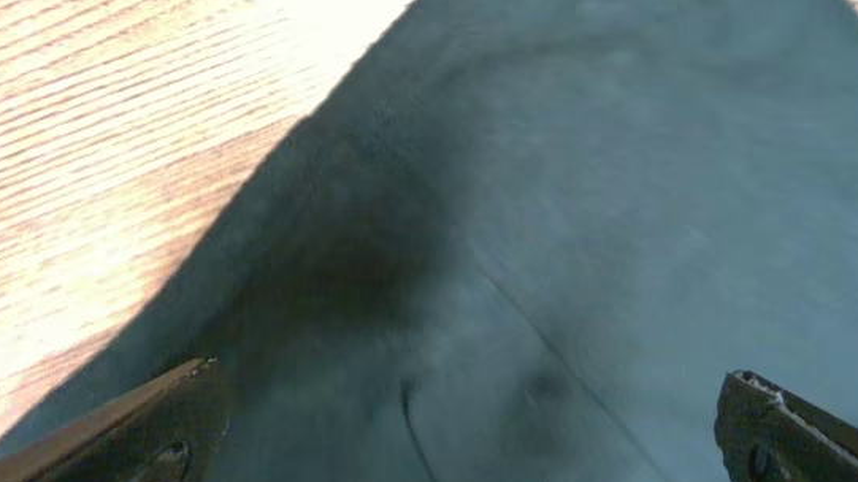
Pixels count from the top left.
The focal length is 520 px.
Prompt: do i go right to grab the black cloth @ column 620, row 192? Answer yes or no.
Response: yes

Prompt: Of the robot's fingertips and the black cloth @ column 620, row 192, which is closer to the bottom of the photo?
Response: the robot's fingertips

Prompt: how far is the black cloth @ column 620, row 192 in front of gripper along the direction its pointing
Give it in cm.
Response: about 9.4 cm

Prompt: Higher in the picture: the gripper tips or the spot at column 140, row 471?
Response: the gripper tips

